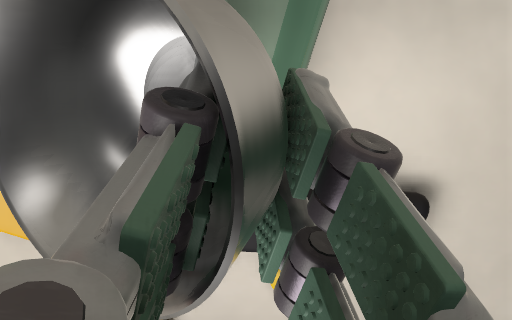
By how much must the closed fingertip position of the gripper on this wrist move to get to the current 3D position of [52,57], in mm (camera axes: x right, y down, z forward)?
(-64, -32, 8)

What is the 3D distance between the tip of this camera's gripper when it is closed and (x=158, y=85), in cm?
4.7

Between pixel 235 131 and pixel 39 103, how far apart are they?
0.094 metres

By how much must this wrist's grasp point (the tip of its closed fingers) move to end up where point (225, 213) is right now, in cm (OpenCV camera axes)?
(-0.8, 2.0, 1.2)

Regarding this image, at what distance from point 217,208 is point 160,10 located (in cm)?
6.8

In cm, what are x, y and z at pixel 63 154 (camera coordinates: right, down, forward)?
(-6.9, -0.2, 14.9)

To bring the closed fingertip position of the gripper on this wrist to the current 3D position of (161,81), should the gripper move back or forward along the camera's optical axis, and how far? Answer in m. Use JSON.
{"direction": "forward", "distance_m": 0.022}

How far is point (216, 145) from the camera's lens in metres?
0.096

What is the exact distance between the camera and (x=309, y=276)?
0.327 feet

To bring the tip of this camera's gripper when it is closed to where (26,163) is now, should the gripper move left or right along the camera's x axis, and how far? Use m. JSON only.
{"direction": "left", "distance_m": 0.075}

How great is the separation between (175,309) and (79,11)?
93mm

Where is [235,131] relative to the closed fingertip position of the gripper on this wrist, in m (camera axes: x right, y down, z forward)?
(-0.001, -0.004, -0.049)

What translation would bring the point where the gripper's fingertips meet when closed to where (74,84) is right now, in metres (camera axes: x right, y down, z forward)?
(-0.062, -0.025, 0.018)

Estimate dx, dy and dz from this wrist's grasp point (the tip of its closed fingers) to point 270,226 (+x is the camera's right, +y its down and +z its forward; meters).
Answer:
(0.007, 0.021, -0.011)

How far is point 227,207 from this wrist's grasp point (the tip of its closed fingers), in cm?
2.3

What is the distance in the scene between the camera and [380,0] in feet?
0.735

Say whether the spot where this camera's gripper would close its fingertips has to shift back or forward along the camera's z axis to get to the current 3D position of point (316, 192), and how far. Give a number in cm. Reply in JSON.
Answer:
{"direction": "back", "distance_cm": 3.2}

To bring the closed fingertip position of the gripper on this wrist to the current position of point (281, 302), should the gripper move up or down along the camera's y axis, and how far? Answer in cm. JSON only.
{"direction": "down", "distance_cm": 4.0}

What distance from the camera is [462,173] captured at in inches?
11.13

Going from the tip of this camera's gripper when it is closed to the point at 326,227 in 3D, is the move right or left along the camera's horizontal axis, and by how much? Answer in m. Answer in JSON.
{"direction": "right", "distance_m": 0.019}
